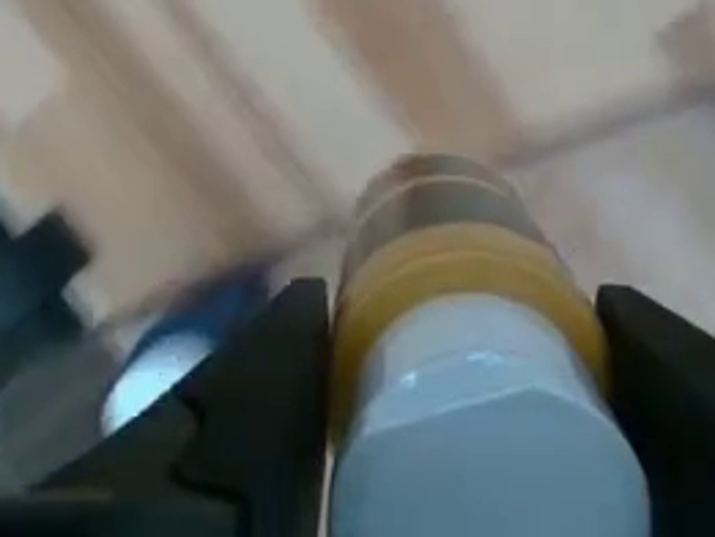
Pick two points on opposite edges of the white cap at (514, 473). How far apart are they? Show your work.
Actual size ≈ 2.5 cm
Edge pixels: (335, 473), (639, 473)
Apparent size = 639 − 335 = 304 px
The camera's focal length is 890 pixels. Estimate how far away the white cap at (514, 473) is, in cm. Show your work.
Depth = focal length × actual size ÷ apparent size = 890 × 2.5 ÷ 304 = 7.3 cm
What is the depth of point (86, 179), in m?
0.337
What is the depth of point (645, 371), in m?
0.085
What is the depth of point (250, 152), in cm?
33.2
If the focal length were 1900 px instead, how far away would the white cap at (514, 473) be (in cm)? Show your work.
Depth = focal length × actual size ÷ apparent size = 1900 × 2.5 ÷ 304 = 15.6 cm
